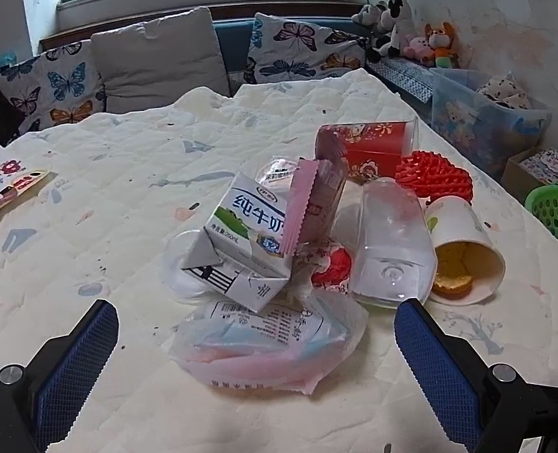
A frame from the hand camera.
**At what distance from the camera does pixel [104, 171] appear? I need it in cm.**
About 43.3 centimeters.

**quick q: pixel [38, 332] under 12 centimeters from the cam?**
No.

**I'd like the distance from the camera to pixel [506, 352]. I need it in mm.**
About 220 millimeters.

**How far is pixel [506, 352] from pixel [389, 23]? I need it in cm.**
About 176.1 centimeters.

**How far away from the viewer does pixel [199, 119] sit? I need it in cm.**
About 55.6 centimeters.

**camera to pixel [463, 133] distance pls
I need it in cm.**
About 106.8 centimeters.

